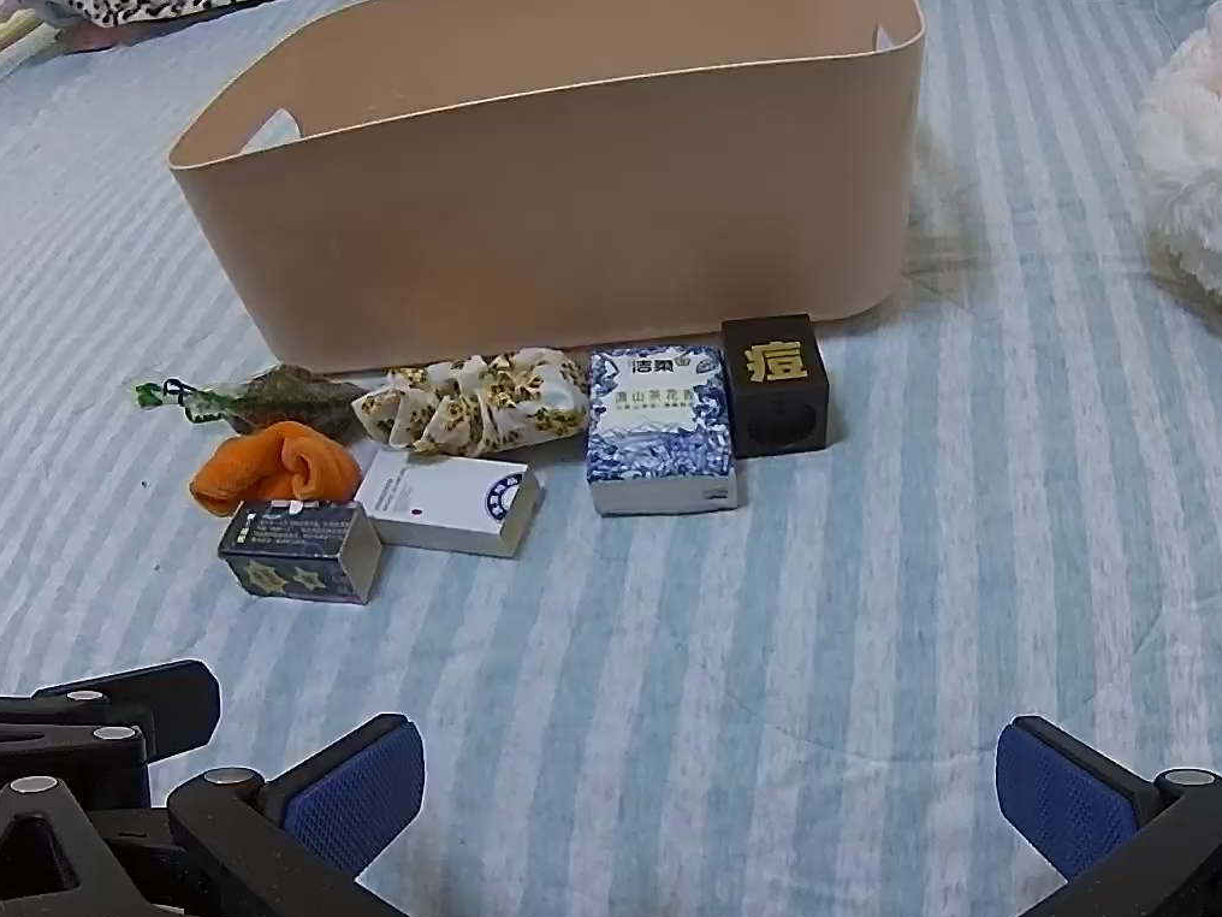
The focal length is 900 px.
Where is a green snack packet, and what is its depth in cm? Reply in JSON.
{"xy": [245, 396], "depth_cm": 28.6}
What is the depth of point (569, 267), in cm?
31.1
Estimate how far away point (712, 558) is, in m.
0.283
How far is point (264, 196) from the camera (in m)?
0.276
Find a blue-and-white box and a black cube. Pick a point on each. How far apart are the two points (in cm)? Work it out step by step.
Blue-and-white box: at (659, 429), depth ≈ 29.0 cm
Black cube: at (776, 386), depth ≈ 29.2 cm
Difference across the image ≈ 4.0 cm
Depth difference = 29.2 - 29.0 = 0.2 cm
Distance = √(difference across the image² + depth difference²) = √(4.0² + 0.2²) = 4.0 cm
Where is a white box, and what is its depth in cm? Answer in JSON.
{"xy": [450, 501], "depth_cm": 28.5}
